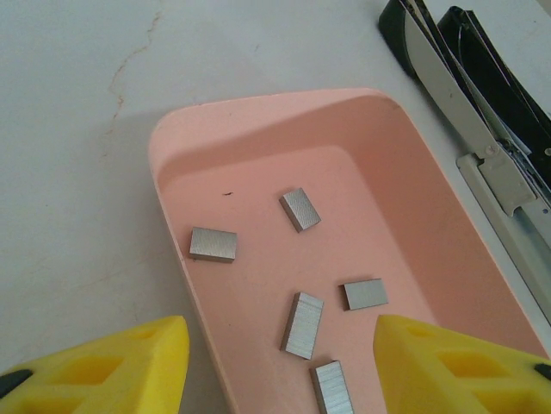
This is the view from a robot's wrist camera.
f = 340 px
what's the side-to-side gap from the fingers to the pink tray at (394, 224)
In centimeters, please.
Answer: right: 6.4
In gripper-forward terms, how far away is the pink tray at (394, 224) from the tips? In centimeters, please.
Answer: 9.8
